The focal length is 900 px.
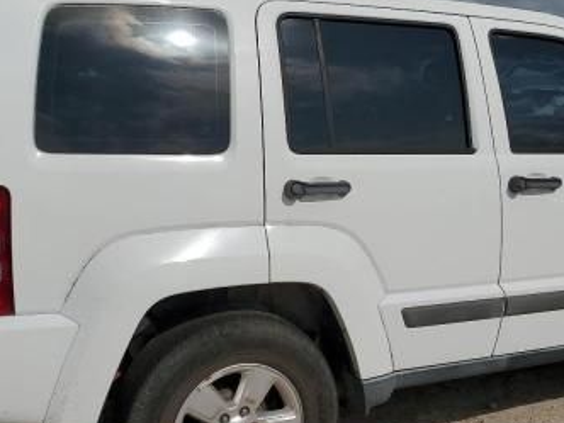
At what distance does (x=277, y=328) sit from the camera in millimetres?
3173

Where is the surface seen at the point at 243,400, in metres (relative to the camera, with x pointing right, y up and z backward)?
(-0.13, -0.67, -3.16)

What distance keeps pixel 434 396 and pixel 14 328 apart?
2.39 m

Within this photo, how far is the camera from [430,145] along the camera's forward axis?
3.50 m

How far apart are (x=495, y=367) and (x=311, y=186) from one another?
1217mm

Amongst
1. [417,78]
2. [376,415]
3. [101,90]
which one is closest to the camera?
[101,90]

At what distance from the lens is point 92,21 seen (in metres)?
3.00

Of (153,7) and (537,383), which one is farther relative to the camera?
(537,383)

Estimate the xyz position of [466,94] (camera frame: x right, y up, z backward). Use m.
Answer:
(0.74, 0.47, -3.59)

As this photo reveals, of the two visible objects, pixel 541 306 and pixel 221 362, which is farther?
pixel 541 306

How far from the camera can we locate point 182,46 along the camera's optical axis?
310 centimetres

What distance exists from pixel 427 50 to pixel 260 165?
3.02 ft

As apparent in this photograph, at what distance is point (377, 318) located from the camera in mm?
3371

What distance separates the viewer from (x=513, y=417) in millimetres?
4250

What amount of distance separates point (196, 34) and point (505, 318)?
1.68m

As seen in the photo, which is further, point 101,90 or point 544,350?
point 544,350

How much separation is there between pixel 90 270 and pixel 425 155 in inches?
53.0

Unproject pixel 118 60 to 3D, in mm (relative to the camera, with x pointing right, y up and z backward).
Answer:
(-532, 492, -3017)

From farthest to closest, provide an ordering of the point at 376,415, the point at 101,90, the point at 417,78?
the point at 376,415, the point at 417,78, the point at 101,90

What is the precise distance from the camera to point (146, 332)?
3.33m

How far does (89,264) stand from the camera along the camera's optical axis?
2.92m

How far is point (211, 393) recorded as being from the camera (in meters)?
3.11

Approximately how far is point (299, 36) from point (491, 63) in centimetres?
86
